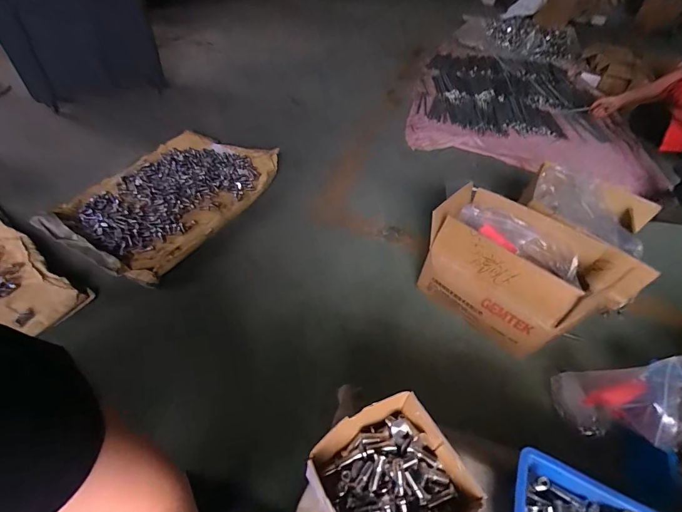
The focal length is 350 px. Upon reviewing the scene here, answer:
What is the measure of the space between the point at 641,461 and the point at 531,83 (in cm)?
242.2

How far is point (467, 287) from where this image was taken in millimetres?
899

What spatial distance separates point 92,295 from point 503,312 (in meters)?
1.08

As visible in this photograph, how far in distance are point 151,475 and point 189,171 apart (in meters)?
1.32

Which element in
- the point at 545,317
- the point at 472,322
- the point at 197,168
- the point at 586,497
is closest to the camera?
the point at 586,497

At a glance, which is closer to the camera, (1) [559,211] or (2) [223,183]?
(1) [559,211]

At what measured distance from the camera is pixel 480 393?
0.91 meters

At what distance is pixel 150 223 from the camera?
1150mm

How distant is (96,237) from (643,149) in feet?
8.62

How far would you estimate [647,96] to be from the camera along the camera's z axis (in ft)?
5.36

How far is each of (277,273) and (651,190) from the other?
5.371 feet

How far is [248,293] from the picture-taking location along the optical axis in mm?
1085

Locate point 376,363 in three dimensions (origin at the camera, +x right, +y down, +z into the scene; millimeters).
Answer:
(103, 308, 1000)

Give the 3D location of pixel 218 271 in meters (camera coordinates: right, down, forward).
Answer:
(-0.378, 0.047, 1.075)

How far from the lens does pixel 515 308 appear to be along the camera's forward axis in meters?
0.83

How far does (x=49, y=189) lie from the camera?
147.3 centimetres

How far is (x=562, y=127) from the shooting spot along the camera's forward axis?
7.066 ft

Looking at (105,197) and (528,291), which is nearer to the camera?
(528,291)

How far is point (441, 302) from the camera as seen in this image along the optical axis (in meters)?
0.99

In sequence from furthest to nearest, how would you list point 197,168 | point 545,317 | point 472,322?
point 197,168 > point 472,322 > point 545,317

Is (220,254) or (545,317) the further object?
(220,254)

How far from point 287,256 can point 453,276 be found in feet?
1.74

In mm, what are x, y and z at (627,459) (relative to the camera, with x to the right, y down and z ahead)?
(597, 424, 728)
